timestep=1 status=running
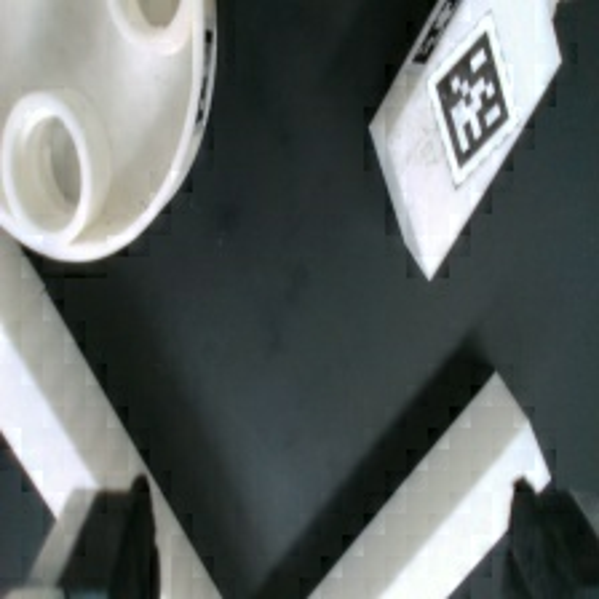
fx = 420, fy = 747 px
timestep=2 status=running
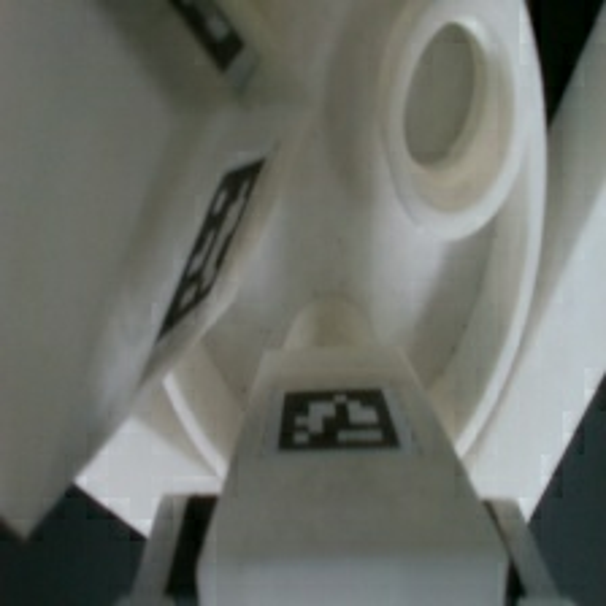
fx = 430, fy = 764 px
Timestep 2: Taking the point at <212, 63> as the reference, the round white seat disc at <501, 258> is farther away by 60 mm.
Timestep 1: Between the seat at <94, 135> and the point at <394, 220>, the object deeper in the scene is the point at <394, 220>.
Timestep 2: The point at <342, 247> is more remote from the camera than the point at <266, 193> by 33 mm.
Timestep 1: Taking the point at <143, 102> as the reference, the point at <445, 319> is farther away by 29 mm.
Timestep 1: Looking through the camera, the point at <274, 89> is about 181 mm away.
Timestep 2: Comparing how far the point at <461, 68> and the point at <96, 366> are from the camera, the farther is the point at <461, 68>.
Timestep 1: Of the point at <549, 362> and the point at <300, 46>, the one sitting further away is the point at <549, 362>.
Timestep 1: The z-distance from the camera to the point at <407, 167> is 154 mm.
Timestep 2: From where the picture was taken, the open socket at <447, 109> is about 118 mm away.
